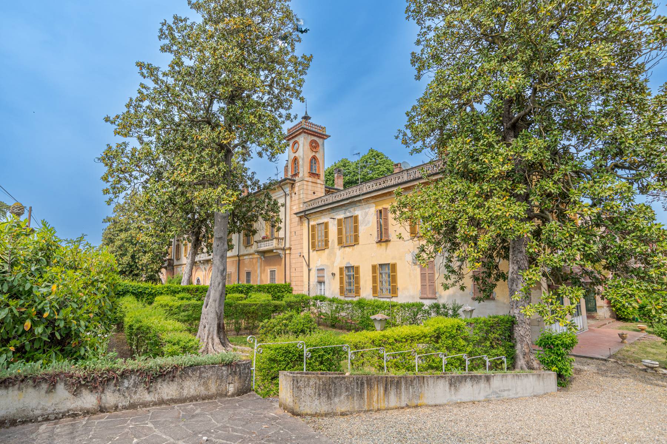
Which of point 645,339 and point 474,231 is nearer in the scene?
point 474,231

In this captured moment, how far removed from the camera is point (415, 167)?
1722cm

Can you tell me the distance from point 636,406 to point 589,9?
9.28m

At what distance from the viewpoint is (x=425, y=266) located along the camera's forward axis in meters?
11.3

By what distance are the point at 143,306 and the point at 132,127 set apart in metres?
6.60

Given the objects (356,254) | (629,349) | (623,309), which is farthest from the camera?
(356,254)

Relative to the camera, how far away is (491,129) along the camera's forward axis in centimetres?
1069

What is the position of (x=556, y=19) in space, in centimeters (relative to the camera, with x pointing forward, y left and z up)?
(891, -571, 519)

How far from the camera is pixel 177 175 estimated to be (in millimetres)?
11164

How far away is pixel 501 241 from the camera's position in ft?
36.7

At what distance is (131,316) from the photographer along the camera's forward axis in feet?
31.3

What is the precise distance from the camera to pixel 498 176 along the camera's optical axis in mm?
9648

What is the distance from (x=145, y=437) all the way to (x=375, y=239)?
1548 cm

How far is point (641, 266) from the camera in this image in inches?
347

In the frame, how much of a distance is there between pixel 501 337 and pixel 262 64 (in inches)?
481

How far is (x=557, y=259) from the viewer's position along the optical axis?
27.4 feet

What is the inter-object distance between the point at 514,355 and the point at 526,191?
492 cm

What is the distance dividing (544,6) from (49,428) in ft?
41.0

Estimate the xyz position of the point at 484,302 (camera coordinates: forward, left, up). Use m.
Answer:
(13.97, -6.05, -3.25)

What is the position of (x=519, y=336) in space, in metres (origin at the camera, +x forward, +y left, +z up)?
(10.30, -5.50, -3.41)

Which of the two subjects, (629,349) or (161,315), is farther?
(629,349)

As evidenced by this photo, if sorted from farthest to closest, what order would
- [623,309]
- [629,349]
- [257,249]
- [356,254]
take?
[257,249], [356,254], [629,349], [623,309]

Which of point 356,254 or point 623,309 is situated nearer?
point 623,309
